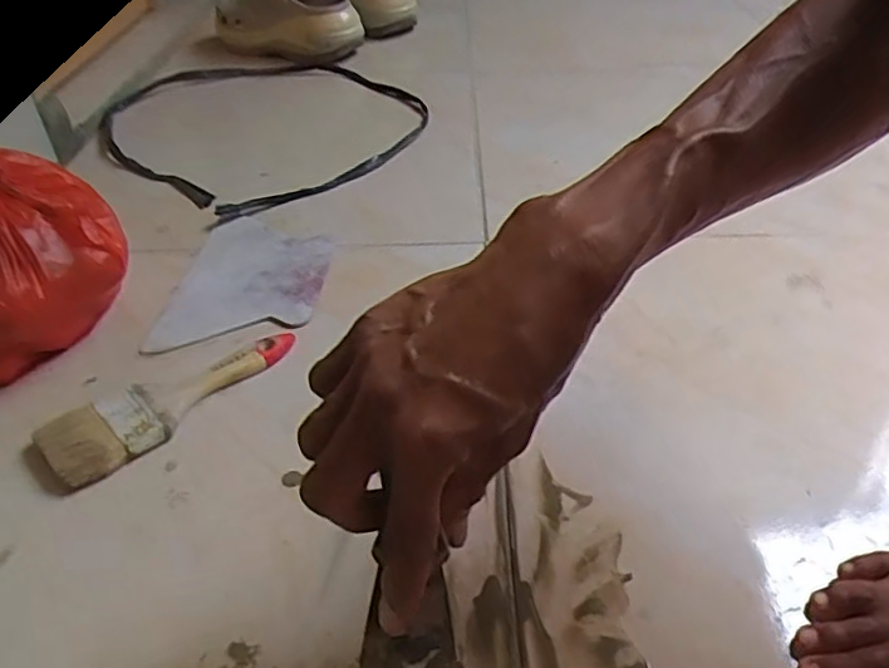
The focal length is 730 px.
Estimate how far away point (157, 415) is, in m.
0.52
